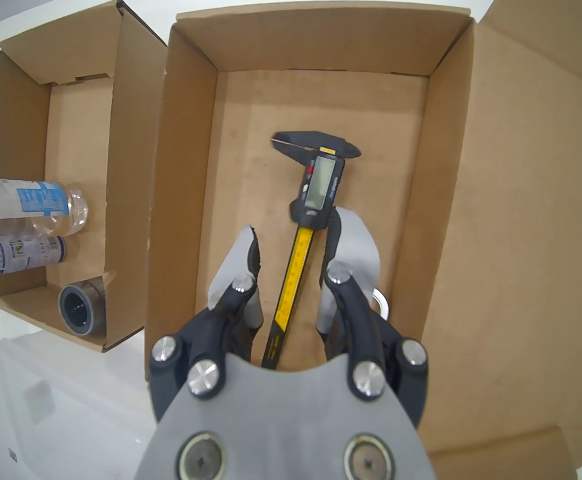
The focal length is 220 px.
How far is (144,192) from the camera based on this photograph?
0.222 m

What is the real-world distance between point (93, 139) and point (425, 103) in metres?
0.369

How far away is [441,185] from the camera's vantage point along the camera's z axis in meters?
0.145

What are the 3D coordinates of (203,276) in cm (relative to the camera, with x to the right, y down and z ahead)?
(-9.7, 5.0, 24.0)

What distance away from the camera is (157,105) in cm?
22.2

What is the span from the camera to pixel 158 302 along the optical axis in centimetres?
19.4

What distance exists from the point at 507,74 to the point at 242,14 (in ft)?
0.580

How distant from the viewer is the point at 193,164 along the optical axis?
0.200 meters

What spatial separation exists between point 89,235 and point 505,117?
0.422 meters

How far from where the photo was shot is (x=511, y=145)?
0.397 feet

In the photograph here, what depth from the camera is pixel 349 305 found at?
76 mm

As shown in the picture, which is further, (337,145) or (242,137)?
(242,137)

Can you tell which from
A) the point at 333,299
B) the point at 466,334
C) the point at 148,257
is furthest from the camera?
the point at 148,257

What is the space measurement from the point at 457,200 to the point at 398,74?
0.132 meters

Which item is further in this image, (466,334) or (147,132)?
(147,132)

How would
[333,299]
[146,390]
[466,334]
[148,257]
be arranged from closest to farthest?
[333,299], [466,334], [148,257], [146,390]

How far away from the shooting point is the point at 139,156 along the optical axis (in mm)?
210

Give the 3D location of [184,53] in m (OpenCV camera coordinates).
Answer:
(-0.086, -0.143, 0.165)

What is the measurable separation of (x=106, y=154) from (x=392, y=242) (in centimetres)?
33.8

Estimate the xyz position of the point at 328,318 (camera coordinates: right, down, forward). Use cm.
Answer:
(1.5, 3.5, 8.6)

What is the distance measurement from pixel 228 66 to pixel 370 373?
0.261 metres

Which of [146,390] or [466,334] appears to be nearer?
[466,334]

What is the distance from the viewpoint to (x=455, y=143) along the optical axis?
0.133m
